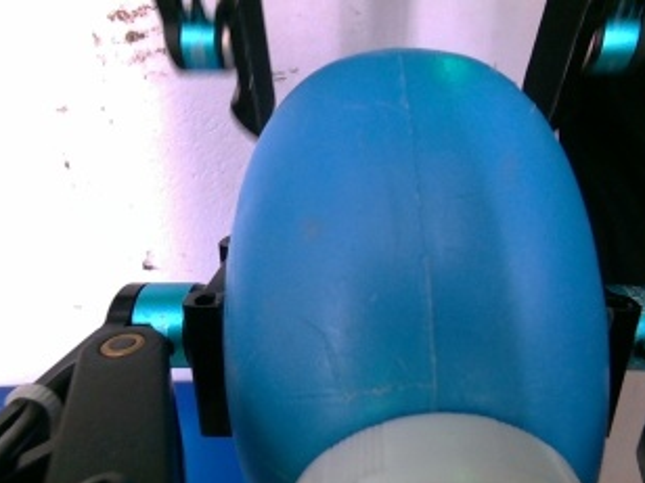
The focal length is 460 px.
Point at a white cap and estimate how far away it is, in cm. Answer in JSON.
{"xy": [442, 456], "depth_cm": 5.3}
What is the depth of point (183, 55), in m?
0.12
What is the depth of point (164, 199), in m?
0.28
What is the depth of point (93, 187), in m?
0.27
